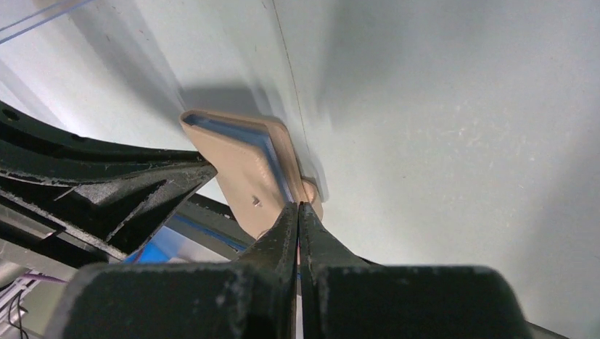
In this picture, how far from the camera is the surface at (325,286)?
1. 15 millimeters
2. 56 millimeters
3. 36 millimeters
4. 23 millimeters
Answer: 3
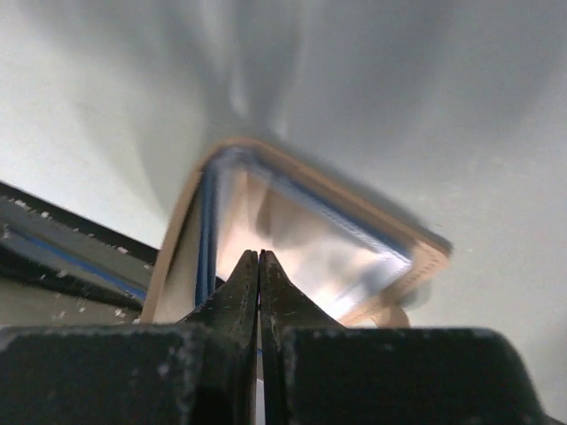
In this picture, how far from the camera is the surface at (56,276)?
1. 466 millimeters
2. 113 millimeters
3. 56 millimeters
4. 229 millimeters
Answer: 2
